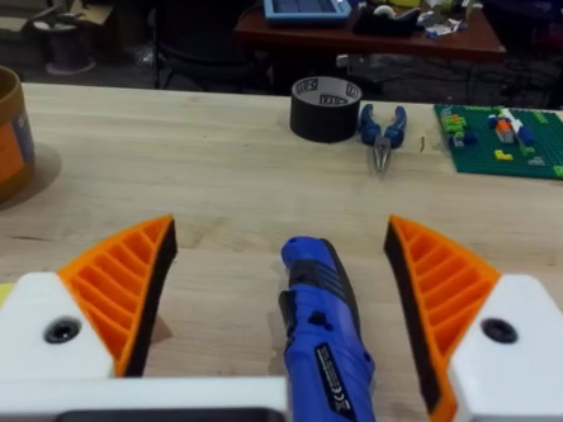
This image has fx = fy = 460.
<question>How far does the point at (469, 96) lie from the point of view of this shot?</question>
<answer>Approximately 2.90 m</answer>
<question>Please tell me the depth of the point at (146, 43) as seen from the camera.</question>
<answer>Approximately 3.08 m</answer>
<question>Find the depth of the point at (114, 48).</question>
<answer>Approximately 3.05 m</answer>
<question>What's the range from the camera to the point at (61, 71)?</question>
<answer>Approximately 2.81 m</answer>
<question>How far is the point at (429, 160) from where the picture was taken?</question>
<answer>Approximately 0.54 m</answer>
